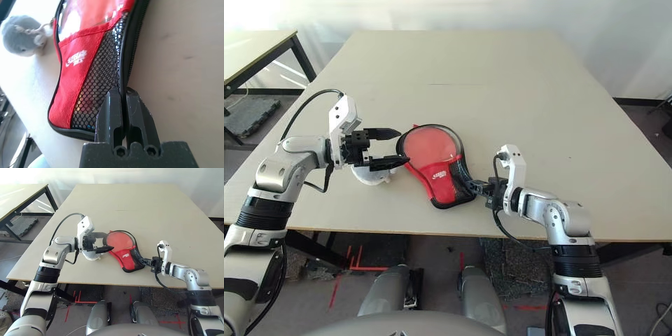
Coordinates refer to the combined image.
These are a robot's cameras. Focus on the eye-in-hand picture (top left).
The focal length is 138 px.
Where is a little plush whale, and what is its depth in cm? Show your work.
Location: (21, 35)
Opposite edges: (23, 56), (29, 16)
Size in pixels = √((29 − 23)² + (56 − 16)²) = 40 px
True size ≈ 6.9 cm
Distance = focal length × true size ÷ size in pixels = 138 × 6.9 ÷ 40 = 23.8 cm
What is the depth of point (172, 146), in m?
0.059
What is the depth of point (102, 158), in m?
0.056
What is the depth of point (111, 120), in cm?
8.3
